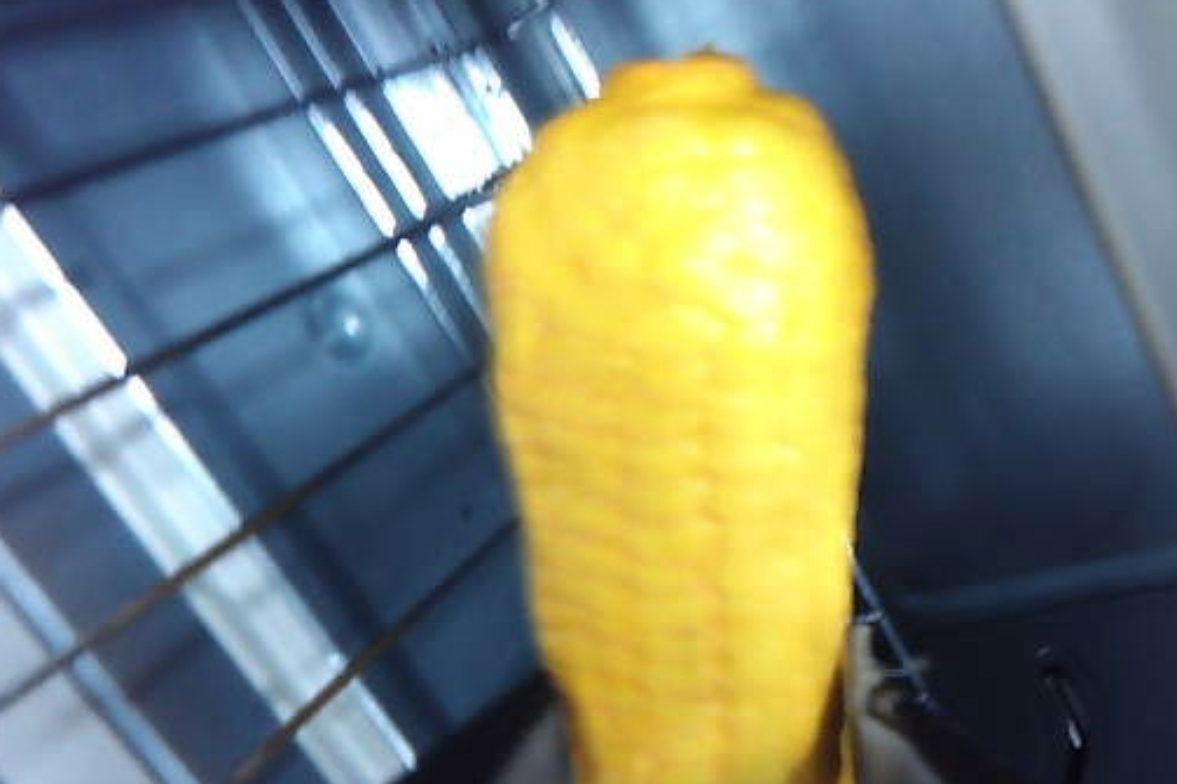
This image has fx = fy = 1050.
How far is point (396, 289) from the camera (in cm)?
25.0
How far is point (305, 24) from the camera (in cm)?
24.0
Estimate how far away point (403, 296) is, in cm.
25.1
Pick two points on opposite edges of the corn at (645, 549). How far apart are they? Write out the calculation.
Actual size ~ 3.4 cm
Opposite edges: (525, 549), (852, 549)
Size in the image = 852 - 525 = 327 px
